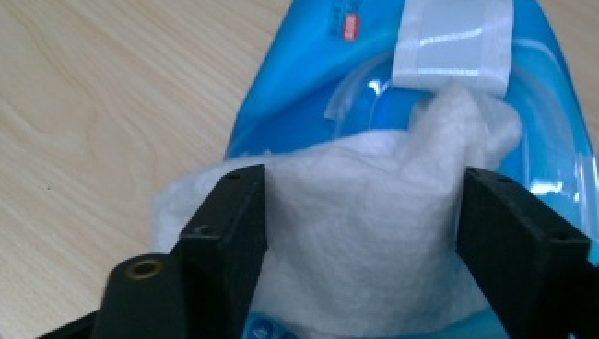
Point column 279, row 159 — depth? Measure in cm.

10 cm

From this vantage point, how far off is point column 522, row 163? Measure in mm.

105 mm

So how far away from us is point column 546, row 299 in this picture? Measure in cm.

6 cm

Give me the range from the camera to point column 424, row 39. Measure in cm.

13 cm

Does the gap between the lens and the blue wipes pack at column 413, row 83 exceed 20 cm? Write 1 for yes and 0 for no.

0

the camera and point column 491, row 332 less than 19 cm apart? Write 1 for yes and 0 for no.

1

